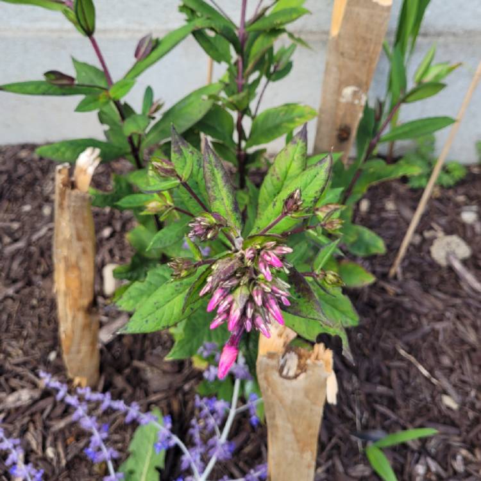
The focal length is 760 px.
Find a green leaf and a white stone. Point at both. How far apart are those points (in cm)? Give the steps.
Green leaf: at (77, 149), depth ~ 79.0 cm
White stone: at (448, 247), depth ~ 107.7 cm
Offset across the image ~ 47.5 cm
Depth offset = 107.7 - 79.0 = 28.7 cm
Distance = sqrt(offset across the image**2 + depth offset**2) = sqrt(47.5**2 + 28.7**2) = 55.5 cm
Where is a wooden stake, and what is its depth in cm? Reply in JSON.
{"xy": [76, 269], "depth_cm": 82.3}
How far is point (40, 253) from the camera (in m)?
1.07
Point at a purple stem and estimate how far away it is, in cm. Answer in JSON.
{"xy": [370, 151], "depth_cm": 88.4}
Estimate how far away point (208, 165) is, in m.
0.66
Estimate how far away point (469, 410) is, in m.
0.94
